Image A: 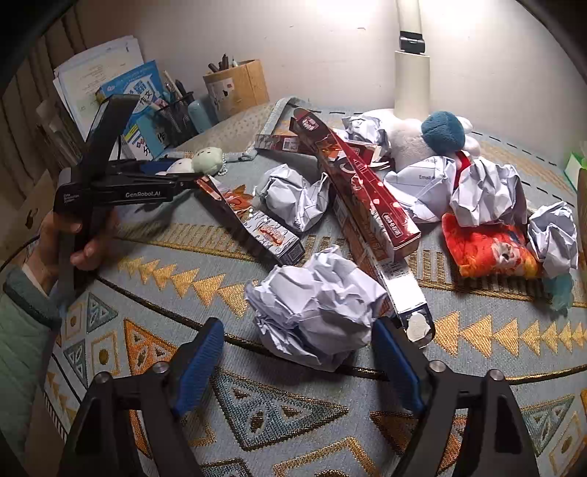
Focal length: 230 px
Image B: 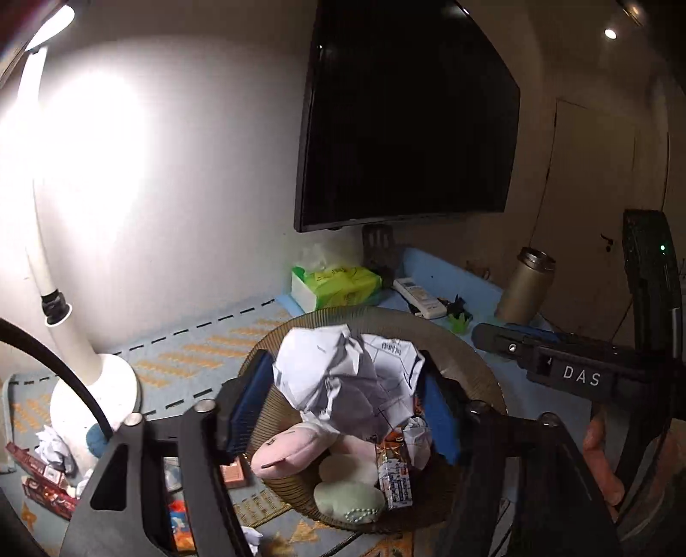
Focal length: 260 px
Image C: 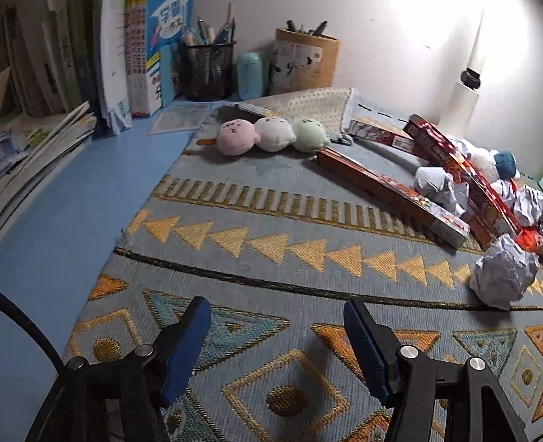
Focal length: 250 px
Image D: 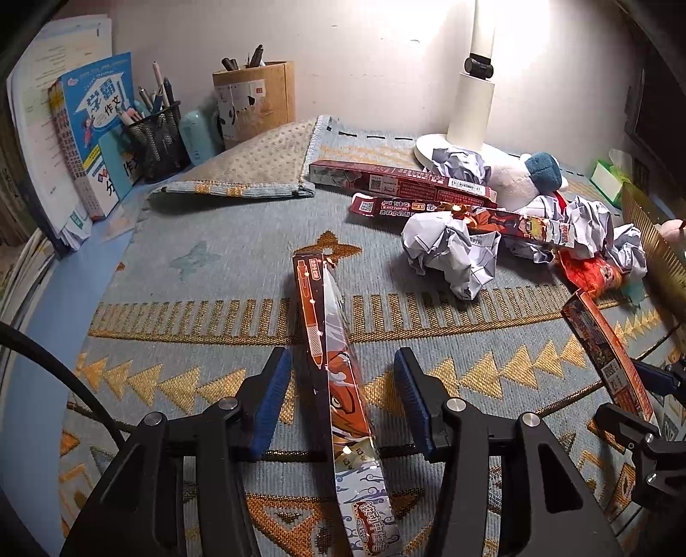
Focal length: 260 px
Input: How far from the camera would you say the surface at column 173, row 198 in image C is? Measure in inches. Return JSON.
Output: {"answer_in": 7.6}
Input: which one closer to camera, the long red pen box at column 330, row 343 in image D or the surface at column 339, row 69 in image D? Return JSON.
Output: {"answer": "long red pen box at column 330, row 343 in image D"}
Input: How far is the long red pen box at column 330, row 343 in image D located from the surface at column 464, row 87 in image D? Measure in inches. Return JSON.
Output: {"answer_in": 12.5}
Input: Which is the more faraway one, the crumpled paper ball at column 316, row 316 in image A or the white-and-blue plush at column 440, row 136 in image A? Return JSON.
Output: {"answer": "white-and-blue plush"}
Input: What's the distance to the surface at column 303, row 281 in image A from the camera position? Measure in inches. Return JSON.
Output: {"answer_in": 3.7}
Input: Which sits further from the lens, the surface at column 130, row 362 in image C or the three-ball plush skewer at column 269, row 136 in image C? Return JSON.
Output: {"answer": "three-ball plush skewer at column 269, row 136 in image C"}
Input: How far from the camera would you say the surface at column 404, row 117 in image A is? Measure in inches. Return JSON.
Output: {"answer_in": 9.2}
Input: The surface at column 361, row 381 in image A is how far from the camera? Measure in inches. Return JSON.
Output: {"answer_in": 4.1}
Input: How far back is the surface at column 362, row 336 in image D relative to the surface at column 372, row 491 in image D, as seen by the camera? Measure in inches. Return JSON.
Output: {"answer_in": 2.6}
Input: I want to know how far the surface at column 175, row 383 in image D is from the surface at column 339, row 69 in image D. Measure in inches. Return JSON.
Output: {"answer_in": 14.7}
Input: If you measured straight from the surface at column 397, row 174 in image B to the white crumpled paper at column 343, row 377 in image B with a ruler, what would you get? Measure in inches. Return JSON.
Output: {"answer_in": 14.5}
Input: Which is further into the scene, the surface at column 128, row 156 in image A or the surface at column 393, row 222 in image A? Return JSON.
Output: {"answer": "surface at column 128, row 156 in image A"}
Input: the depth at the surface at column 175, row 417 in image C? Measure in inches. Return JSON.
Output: {"answer_in": 3.4}
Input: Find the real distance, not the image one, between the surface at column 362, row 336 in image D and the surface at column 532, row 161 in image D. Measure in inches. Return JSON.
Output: {"answer_in": 8.0}
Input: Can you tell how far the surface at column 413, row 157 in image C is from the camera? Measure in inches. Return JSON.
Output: {"answer_in": 11.2}
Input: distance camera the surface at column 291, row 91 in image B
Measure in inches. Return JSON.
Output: {"answer_in": 12.1}
